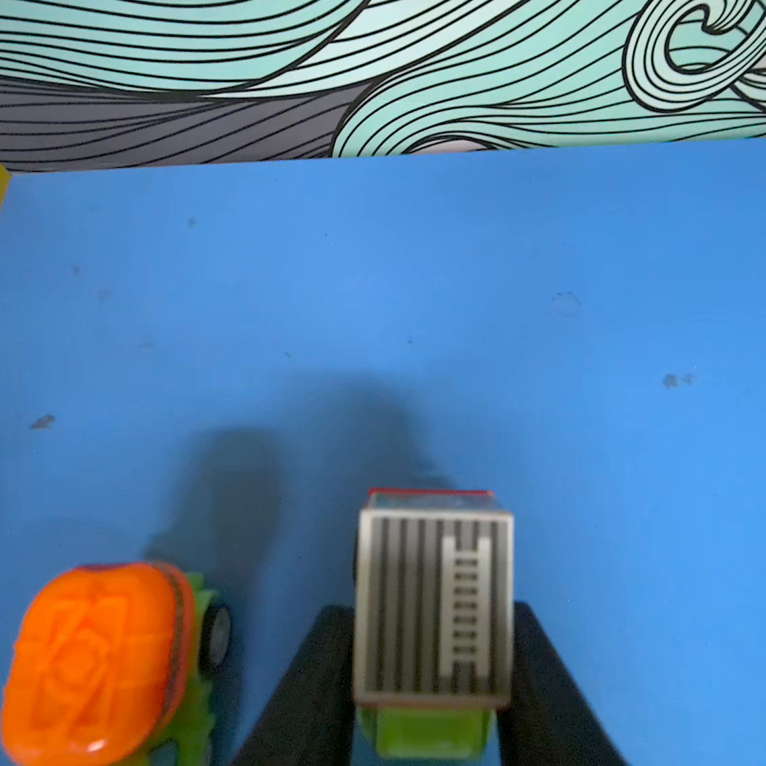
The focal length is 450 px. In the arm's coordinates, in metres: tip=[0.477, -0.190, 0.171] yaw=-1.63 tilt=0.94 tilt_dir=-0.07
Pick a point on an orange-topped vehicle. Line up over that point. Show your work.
Orange-topped vehicle: at (93, 657)
Going straight down, the gripper lands at: (424, 626)
Error right in the picture ≈ -0.055 m
Error up in the picture ≈ -0.004 m
Picture right, in the arm's axes = (cos(yaw), sin(yaw)) = (cos(-1.63), sin(-1.63)) = (-0.059, -0.998)
Picture up, in the arm's axes = (-sin(yaw), cos(yaw)) = (0.998, -0.059)
Move = error right × picture right + error up × picture up = -0.055 × (-0.059, -0.998) + (-0.004) × (0.998, -0.059) = (-0.001, 0.055) m
New position = tip + move = (0.477, -0.190) + (-0.001, 0.055) = (0.476, -0.135) m
Length of the move = √((-0.001)² + 0.055²) = 0.055 m
Already lined up (within 0.02 m)? 0.055 ≥ 0.02, so no
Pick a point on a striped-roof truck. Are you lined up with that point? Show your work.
Striped-roof truck: at (432, 601)
Going straight down, the gripper lands at: (424, 626)
Error right in the picture ≈ 0.002 m
Error up in the picture ≈ 0.003 m
Picture right, in the arm's axes = (cos(yaw), sin(yaw)) = (cos(-1.63), sin(-1.63)) = (-0.059, -0.998)
Picture up, in the arm's axes = (-sin(yaw), cos(yaw)) = (0.998, -0.059)
Move = error right × picture right + error up × picture up = 0.002 × (-0.059, -0.998) + 0.003 × (0.998, -0.059) = (0.003, -0.002) m
New position = tip + move = (0.477, -0.190) + (0.003, -0.002) = (0.480, -0.192) m
Length of the move = √(0.003² + (-0.002)²) = 0.004 m
Lined up (within 0.02 m)? 0.004 < 0.02, so yes
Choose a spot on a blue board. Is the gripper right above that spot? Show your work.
Blue board: at (696, 307)
Going straight down, the gripper lands at: (424, 626)
Error right in the picture ≈ 0.089 m
Error up in the picture ≈ 0.083 m
Picture right, in the arm's axes = (cos(yaw), sin(yaw)) = (cos(-1.63), sin(-1.63)) = (-0.059, -0.998)
Picture up, in the arm's axes = (-sin(yaw), cos(yaw)) = (0.998, -0.059)
Move = error right × picture right + error up × picture up = 0.089 × (-0.059, -0.998) + 0.083 × (0.998, -0.059) = (0.078, -0.094) m
New position = tip + move = (0.477, -0.190) + (0.078, -0.094) = (0.555, -0.284) m
Length of the move = √(0.078² + (-0.094)²) = 0.122 m
Lined up (within 0.02 m)? 0.122 ≥ 0.02, so no
